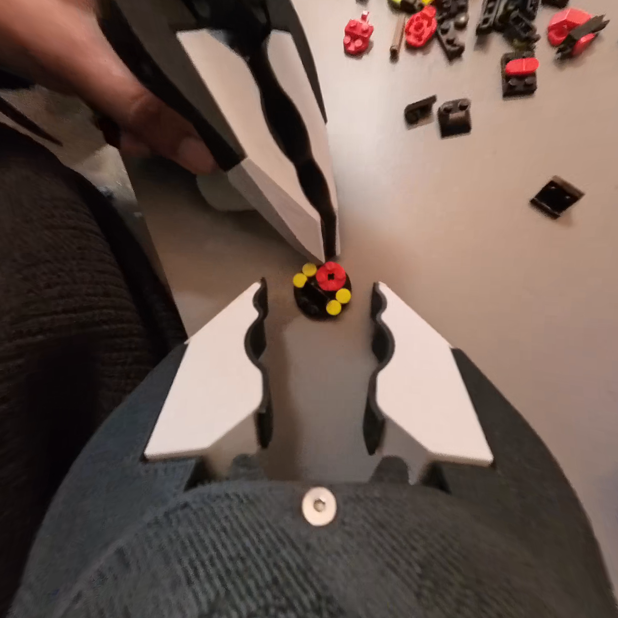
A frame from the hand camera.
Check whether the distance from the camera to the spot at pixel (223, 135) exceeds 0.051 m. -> yes
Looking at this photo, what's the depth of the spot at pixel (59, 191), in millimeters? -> around 155 mm
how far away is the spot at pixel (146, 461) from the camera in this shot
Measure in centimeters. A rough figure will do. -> around 6 cm
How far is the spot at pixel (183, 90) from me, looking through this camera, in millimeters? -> around 94 mm
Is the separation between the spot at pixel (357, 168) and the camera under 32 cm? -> yes
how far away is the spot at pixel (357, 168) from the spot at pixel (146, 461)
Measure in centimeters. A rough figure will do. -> around 17 cm
